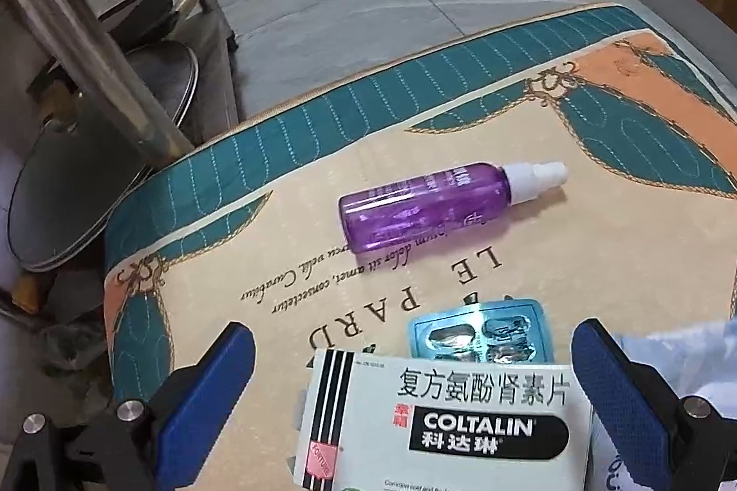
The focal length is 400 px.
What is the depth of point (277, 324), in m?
0.20
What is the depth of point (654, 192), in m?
0.21
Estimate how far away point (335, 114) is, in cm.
27.0
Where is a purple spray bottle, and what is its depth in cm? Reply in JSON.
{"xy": [445, 201], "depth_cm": 19.9}
